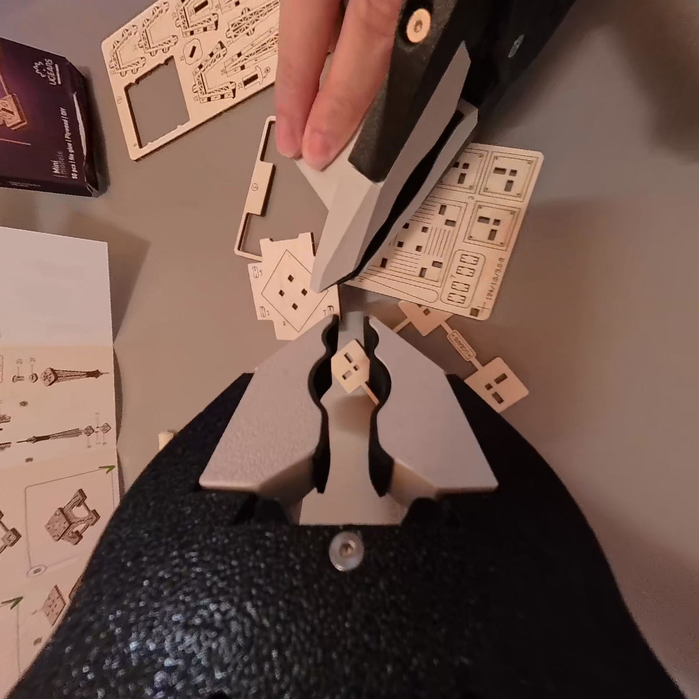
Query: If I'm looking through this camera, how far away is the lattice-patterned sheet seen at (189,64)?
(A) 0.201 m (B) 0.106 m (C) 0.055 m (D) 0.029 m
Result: (A)
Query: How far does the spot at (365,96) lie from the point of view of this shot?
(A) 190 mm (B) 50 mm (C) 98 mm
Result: (C)
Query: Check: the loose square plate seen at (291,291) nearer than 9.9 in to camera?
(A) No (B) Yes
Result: (B)
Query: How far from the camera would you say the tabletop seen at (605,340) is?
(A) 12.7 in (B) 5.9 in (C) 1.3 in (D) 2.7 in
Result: (B)
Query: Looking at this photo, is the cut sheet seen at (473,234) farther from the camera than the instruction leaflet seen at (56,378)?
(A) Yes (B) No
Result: (B)
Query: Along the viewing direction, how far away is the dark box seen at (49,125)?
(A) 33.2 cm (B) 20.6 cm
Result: (B)
